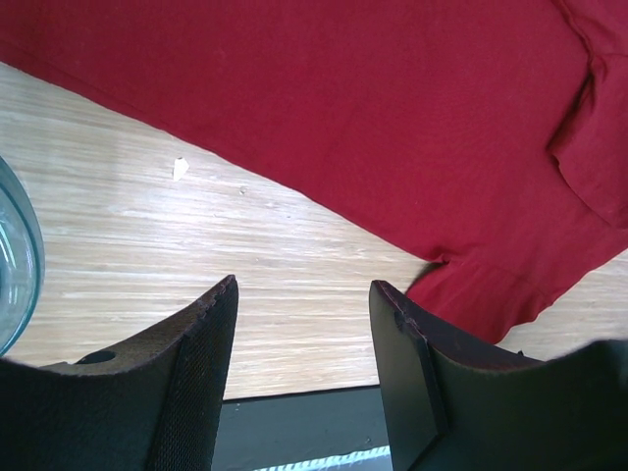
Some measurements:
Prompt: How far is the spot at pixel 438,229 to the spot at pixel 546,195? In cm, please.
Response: 13.5

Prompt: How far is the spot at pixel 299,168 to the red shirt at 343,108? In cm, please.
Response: 5.5

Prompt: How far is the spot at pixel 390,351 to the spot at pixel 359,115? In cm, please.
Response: 21.9

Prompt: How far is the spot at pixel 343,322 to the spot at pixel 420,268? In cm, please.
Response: 9.5

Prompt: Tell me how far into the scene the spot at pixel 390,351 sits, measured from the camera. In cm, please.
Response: 11.2

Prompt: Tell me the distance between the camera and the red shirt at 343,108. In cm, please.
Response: 28.4

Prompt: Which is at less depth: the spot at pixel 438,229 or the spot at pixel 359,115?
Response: spot at pixel 359,115

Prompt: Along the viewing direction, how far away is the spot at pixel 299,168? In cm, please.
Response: 29.2

